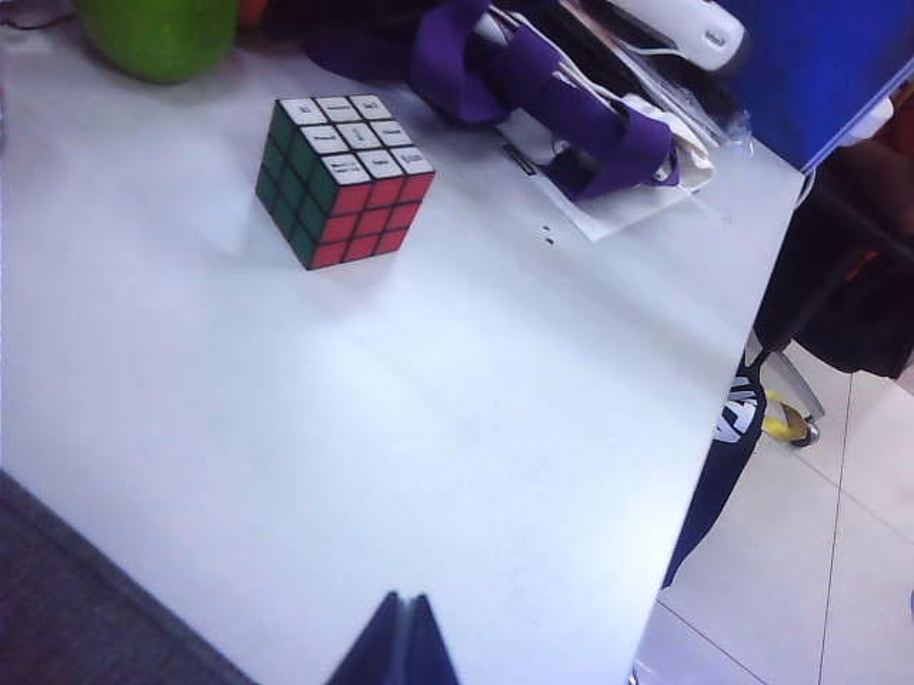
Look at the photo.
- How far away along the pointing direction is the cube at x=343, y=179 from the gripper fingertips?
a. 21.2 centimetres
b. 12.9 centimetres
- a.
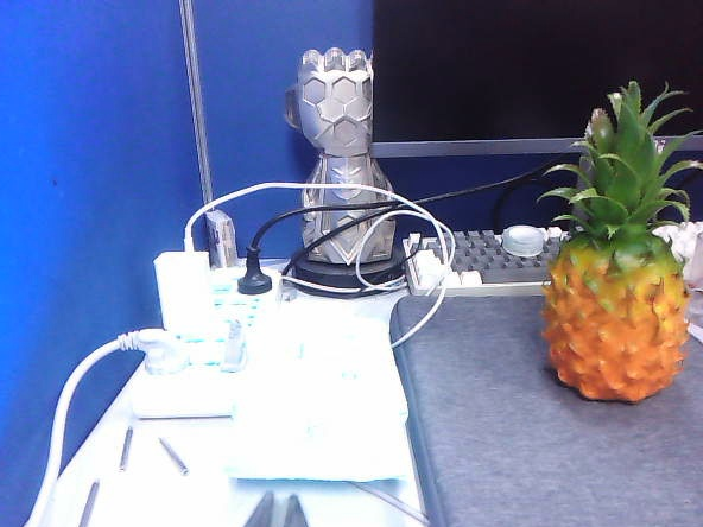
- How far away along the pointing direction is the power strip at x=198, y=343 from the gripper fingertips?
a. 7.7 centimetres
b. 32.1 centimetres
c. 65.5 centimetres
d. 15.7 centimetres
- b.
